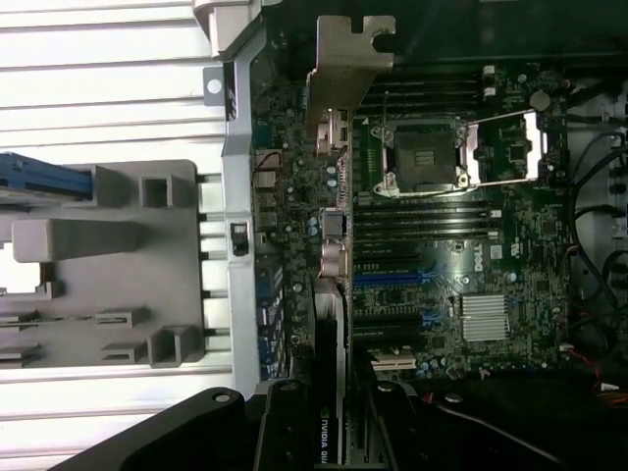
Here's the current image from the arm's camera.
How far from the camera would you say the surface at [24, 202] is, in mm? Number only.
351
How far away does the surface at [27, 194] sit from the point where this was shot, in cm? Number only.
29.2
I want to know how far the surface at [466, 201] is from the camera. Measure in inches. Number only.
14.8
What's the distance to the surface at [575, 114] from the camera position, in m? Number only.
0.386
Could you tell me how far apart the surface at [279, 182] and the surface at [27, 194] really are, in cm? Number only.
20.3
